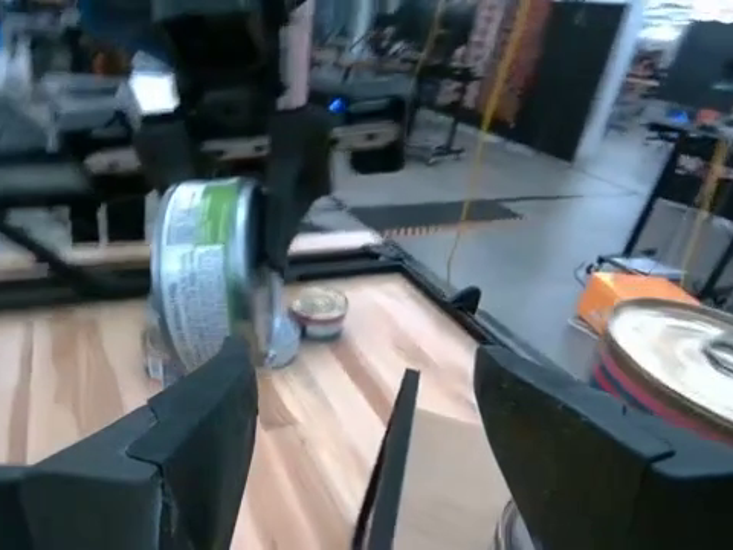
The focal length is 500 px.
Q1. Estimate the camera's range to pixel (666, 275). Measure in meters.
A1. 3.045 m

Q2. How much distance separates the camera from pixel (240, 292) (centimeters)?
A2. 19.1 cm

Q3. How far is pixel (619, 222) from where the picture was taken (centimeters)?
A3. 444.6 cm

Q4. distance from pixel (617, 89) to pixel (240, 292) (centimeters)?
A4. 676.1 cm

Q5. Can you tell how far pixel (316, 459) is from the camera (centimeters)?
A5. 50.2 cm

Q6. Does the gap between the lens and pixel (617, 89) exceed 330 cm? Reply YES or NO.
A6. YES

